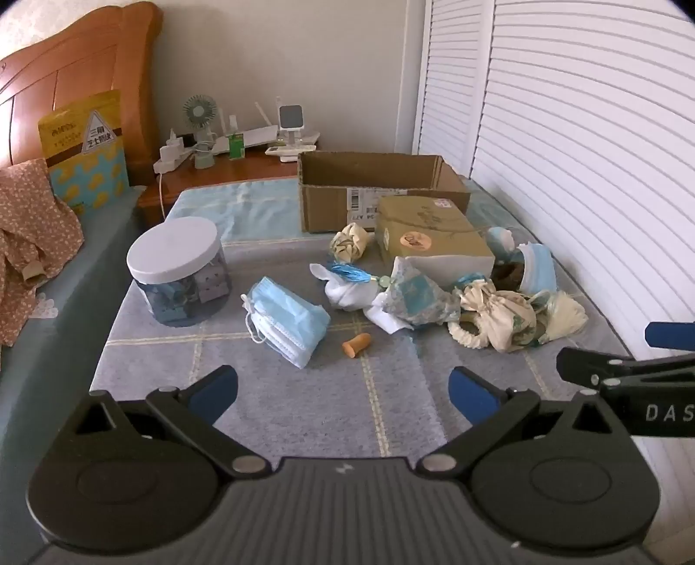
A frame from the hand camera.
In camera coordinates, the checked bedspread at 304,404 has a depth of 24 centimeters.
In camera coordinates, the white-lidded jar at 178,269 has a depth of 26 centimeters.
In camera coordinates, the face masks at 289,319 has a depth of 27 centimeters.
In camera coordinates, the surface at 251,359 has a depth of 27 centimeters.
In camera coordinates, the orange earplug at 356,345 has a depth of 27 centimeters.
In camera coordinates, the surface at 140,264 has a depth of 26 centimeters.
